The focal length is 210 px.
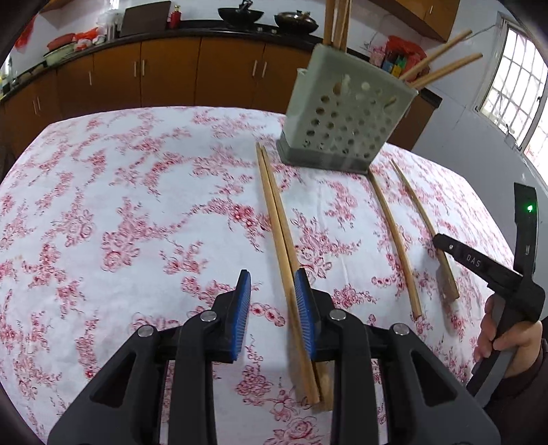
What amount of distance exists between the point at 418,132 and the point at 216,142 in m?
2.042

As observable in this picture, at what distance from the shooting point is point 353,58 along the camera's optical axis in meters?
0.140

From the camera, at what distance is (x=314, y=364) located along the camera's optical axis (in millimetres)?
114

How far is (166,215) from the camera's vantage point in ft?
0.528

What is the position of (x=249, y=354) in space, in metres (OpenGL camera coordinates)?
(-0.015, -0.082, -0.112)

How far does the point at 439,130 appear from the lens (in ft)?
4.280

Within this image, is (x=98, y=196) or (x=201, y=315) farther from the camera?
(x=98, y=196)

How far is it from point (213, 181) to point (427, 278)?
0.252m

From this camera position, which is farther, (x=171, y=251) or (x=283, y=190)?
(x=283, y=190)

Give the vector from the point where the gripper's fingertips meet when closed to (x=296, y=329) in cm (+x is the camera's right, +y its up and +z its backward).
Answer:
(1.5, -3.7, 0.2)

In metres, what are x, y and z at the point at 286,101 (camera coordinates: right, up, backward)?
(0.088, 0.814, -1.251)

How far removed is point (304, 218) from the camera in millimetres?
194

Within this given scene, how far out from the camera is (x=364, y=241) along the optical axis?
7.61 inches

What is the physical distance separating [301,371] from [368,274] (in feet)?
0.336

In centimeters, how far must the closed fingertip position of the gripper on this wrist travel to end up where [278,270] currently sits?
2.5

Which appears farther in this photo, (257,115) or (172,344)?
(257,115)

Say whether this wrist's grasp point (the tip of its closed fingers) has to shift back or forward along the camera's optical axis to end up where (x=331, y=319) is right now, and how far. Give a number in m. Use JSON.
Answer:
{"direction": "back", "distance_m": 0.055}

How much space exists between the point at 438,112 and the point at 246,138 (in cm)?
202.2

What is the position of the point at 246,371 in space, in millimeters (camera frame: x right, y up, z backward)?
(-16, -90, -104)

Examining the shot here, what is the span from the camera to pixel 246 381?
0.327 ft

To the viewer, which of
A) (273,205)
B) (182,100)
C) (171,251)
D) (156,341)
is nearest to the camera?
(156,341)

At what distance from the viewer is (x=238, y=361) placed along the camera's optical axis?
0.107 m

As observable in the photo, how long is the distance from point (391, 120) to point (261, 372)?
11.07 inches

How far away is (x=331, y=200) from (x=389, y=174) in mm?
167

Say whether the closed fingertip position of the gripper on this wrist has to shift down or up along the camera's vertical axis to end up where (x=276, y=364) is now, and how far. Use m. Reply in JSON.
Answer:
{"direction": "down", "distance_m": 0.054}

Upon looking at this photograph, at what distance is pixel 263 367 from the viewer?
0.108m

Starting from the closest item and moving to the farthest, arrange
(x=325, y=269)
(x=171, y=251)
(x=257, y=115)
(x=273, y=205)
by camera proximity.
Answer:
(x=171, y=251) → (x=325, y=269) → (x=273, y=205) → (x=257, y=115)
